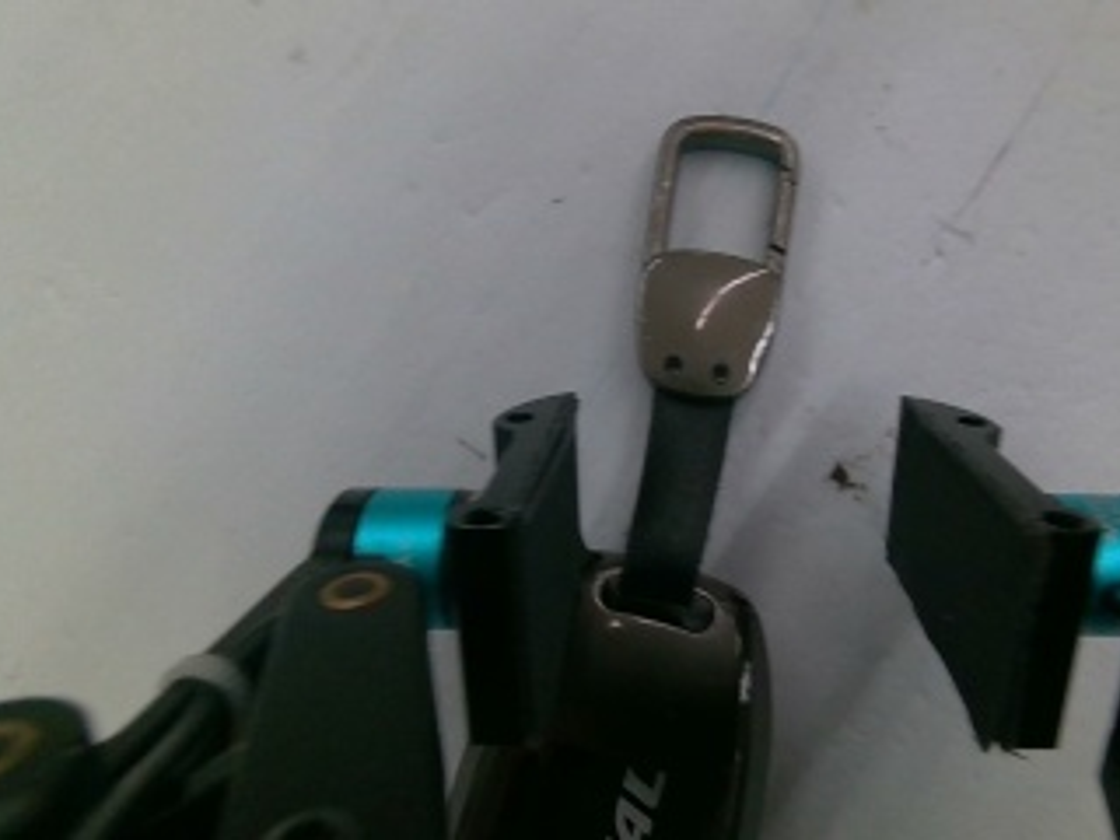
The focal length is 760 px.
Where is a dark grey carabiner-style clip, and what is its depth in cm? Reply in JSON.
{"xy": [708, 292], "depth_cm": 11.0}
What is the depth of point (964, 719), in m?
0.114
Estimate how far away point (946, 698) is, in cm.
11.4
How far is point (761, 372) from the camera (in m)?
0.117
